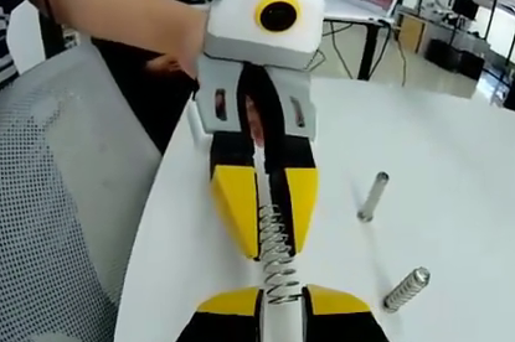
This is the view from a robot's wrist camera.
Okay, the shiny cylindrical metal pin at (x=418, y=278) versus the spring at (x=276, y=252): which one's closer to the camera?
The spring.
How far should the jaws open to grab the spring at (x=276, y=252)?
Approximately 1.5 cm.
